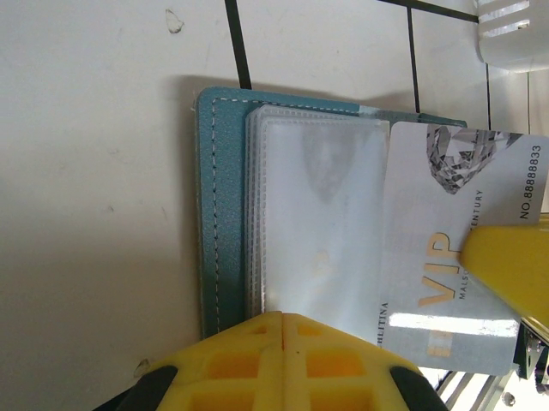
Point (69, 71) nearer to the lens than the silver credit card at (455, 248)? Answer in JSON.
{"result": true}
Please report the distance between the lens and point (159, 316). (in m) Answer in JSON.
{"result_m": 0.081}
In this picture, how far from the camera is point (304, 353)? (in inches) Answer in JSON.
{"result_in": 2.8}
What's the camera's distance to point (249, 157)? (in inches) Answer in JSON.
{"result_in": 3.4}
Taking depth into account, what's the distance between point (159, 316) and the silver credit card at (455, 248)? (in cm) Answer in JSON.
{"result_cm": 9.9}
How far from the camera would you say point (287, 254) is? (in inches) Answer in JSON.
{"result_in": 3.7}
